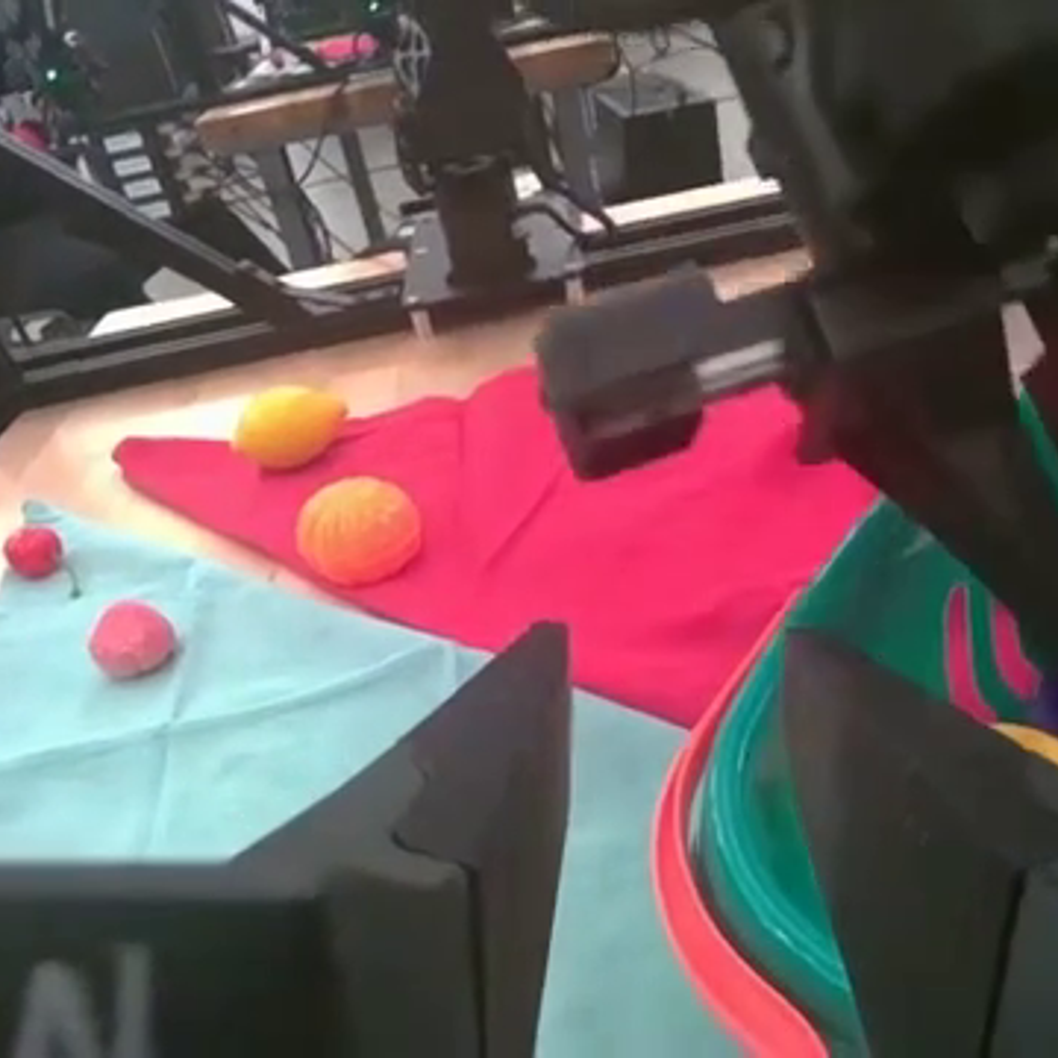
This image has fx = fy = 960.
Input: Ignoring the half of the frame that the lemon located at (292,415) is missing from, which half remains to look at, left or right?
(A) left (B) right
Output: (A) left
Input: Is it true that the lemon is anywhere but the left half of the image?
(A) no (B) yes
Output: (A) no
